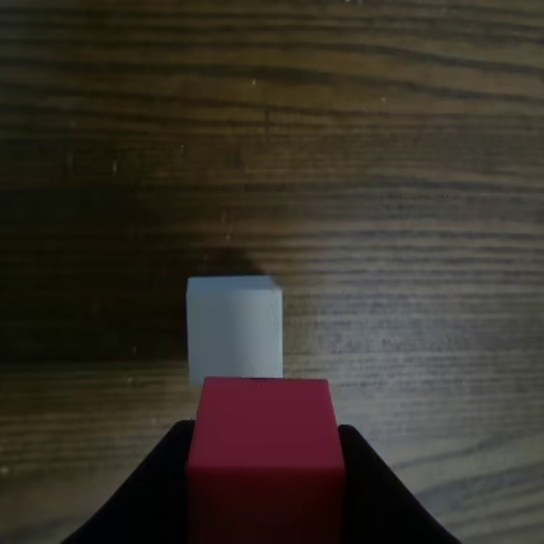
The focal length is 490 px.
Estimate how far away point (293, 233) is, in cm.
15.7
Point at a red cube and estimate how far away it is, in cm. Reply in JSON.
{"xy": [265, 431], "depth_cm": 8.5}
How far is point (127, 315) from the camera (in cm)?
15.3
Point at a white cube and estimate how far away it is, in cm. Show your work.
Position in the image: (234, 324)
Opposite edges: (186, 332), (281, 328)
Span in pixels = sqrt((281 - 186)^2 + (332 - 328)^2) = 95 px
True span: about 2.6 cm
Distance = focal length * true span / span in pixels = 490 * 2.6 / 95 = 13.4 cm
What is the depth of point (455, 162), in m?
0.16
